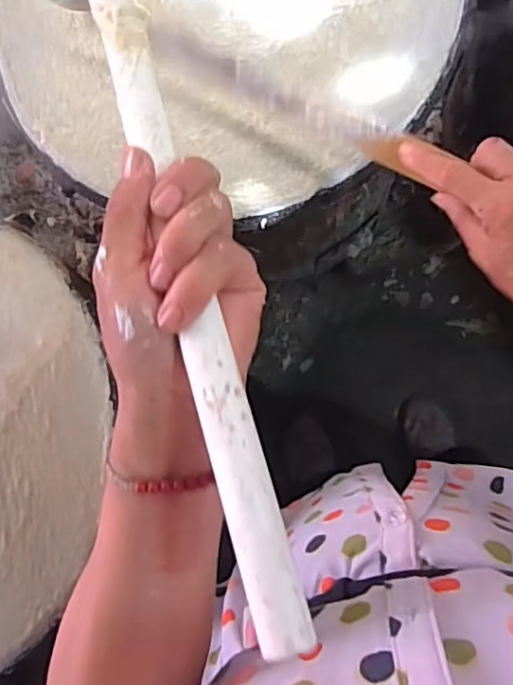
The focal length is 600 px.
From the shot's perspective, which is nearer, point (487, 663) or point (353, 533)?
point (487, 663)

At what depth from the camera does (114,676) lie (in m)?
0.281

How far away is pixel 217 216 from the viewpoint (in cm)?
24.6

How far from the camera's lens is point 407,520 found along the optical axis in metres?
0.399

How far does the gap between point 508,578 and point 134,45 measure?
31.6 cm

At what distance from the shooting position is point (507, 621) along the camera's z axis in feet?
0.906

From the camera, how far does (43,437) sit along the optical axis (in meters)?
0.460

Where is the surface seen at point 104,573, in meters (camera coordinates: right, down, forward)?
(-0.071, 0.107, 0.284)

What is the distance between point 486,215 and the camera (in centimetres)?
37.3

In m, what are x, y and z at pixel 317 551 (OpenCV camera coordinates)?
(0.039, 0.136, 0.405)

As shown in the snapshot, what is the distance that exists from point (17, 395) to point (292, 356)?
2.202ft

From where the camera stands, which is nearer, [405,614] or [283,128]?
[405,614]

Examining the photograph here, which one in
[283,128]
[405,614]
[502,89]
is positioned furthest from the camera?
[502,89]

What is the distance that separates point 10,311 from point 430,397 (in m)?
0.960

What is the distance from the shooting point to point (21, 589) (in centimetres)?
46.0

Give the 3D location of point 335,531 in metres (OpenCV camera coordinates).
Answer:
(0.052, 0.125, 0.414)

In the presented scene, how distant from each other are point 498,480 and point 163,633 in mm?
334

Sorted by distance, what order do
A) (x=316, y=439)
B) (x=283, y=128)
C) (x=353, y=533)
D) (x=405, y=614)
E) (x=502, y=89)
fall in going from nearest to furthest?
(x=405, y=614), (x=353, y=533), (x=283, y=128), (x=502, y=89), (x=316, y=439)

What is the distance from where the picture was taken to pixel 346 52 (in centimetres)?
45.4

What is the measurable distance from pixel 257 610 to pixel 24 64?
0.460 m

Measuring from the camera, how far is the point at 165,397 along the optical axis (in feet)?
0.841

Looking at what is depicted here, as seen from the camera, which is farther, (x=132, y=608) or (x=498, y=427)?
(x=498, y=427)

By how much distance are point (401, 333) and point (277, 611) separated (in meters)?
1.072
